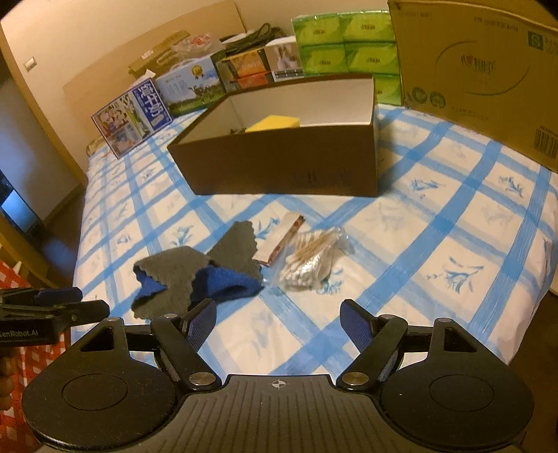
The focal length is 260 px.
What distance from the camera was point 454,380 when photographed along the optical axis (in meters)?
0.048

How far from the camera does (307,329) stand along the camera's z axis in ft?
0.871

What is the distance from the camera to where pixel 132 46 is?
1112 mm

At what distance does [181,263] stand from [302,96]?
420mm

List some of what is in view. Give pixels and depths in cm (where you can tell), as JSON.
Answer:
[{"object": "flat packet", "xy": [279, 240], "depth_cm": 34.3}, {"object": "sponge", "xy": [274, 123]}]

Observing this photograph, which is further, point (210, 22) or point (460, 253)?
point (210, 22)

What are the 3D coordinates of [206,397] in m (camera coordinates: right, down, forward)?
(-0.016, 0.035, 0.049)

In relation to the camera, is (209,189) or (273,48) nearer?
(209,189)

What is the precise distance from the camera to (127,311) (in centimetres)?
34.9

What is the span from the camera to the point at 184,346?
0.071 metres

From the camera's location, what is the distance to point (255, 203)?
0.421 m

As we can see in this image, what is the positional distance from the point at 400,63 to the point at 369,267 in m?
0.483

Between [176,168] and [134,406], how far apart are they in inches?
25.31

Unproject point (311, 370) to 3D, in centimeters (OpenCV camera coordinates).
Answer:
(3.3, 12.9, 23.5)

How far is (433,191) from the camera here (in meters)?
0.330

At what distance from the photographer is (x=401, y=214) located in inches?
12.74

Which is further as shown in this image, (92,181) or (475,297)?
(92,181)

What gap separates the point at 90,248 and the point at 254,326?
478 millimetres
